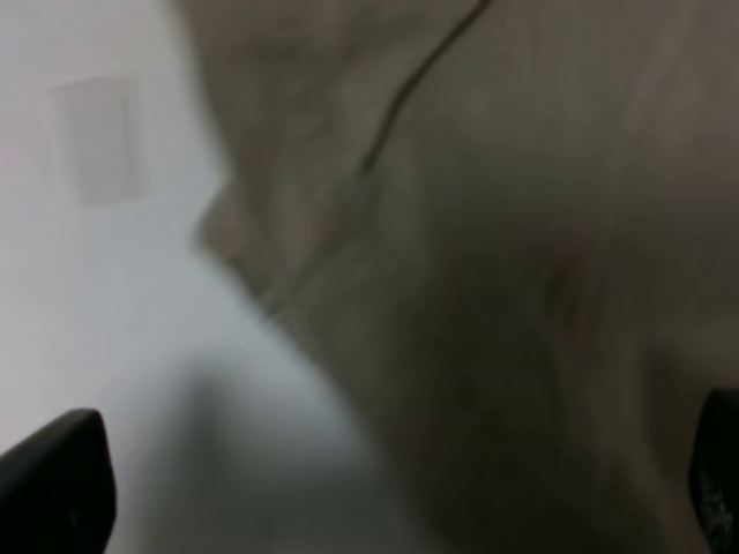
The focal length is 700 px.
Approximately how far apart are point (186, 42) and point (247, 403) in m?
0.088

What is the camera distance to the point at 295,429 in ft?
0.564

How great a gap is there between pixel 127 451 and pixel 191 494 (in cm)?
1.8

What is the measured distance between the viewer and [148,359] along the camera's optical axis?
0.162 m

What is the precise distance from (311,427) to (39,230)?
77 mm

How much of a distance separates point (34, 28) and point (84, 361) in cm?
7.6

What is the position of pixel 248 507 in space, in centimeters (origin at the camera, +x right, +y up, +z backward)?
(-2.8, -5.6, -16.8)

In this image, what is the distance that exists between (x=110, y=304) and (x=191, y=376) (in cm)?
2.5

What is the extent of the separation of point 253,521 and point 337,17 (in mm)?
127

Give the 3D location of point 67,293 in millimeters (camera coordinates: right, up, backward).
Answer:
(-67, -5, -157)

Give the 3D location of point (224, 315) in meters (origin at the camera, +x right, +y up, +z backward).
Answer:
(-0.035, -0.010, -0.169)

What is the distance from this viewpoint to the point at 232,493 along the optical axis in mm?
167

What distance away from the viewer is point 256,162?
0.174 meters

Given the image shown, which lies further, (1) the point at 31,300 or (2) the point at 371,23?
(2) the point at 371,23

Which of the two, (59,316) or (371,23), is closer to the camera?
(59,316)

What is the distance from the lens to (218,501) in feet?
0.543

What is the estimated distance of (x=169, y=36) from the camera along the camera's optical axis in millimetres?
169

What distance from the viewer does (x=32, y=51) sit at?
159 mm

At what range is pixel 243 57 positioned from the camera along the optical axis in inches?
6.86

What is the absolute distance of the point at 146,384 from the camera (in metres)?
0.162
